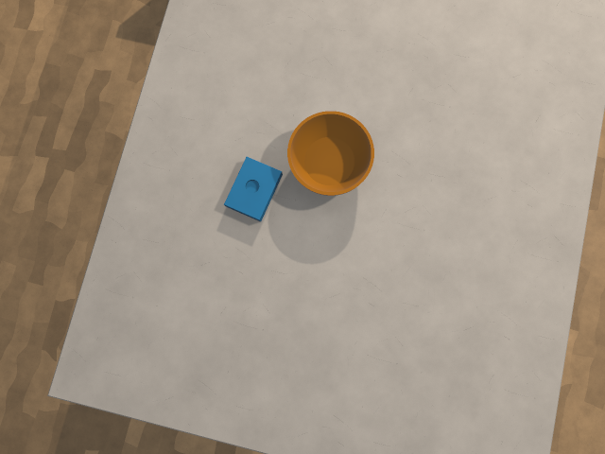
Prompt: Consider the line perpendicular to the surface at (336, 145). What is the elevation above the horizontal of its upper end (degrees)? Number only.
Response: 90

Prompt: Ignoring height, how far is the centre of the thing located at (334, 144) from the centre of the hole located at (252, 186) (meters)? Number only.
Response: 0.115

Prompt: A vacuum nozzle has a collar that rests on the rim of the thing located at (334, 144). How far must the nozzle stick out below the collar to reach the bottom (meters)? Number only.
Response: 0.040

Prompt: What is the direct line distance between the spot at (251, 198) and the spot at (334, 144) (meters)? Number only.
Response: 0.141

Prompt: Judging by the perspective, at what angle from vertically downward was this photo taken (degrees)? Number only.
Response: 8

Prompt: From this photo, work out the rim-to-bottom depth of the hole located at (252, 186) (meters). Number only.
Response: 0.005

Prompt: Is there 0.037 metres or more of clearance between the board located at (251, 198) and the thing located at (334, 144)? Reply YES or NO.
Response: NO.

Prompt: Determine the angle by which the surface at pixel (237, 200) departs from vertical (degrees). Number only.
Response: 90

